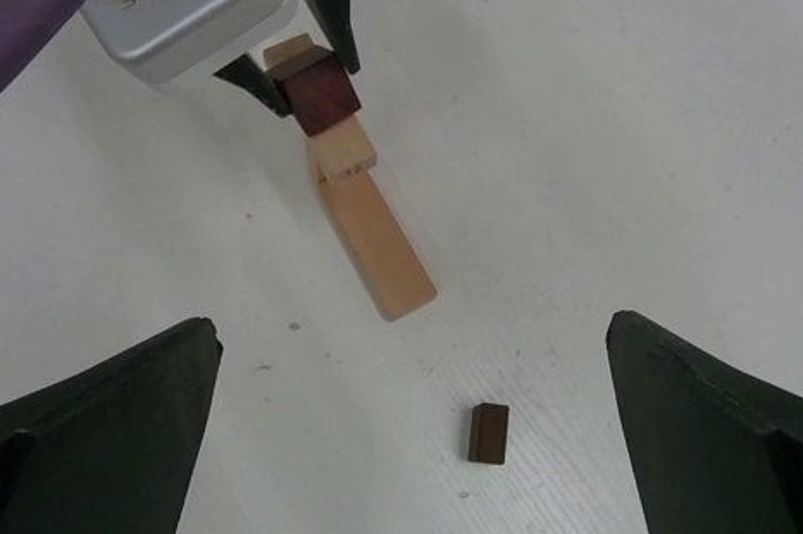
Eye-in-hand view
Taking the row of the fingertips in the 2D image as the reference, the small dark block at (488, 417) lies below it.
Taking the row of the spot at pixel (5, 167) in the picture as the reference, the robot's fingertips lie below it.
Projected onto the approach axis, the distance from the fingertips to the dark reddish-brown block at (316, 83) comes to 6.7 inches.
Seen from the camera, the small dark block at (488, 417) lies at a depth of 13.9 inches.
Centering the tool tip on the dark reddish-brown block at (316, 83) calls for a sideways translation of 1.9 inches to the left.
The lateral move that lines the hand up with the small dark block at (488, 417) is 1.3 inches to the right.
